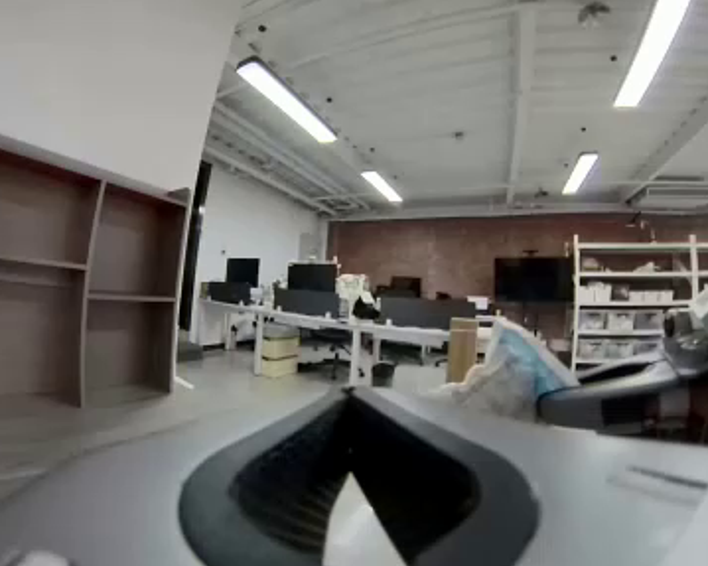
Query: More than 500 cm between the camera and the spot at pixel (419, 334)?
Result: no
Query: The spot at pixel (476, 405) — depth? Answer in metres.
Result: 0.210 m
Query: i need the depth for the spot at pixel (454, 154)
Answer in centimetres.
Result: 342.4 cm
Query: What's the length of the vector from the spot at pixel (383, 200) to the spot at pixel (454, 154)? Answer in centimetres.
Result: 183.8 cm
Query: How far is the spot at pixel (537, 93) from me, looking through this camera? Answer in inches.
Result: 82.3 in
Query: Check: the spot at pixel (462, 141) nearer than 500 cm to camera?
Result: yes
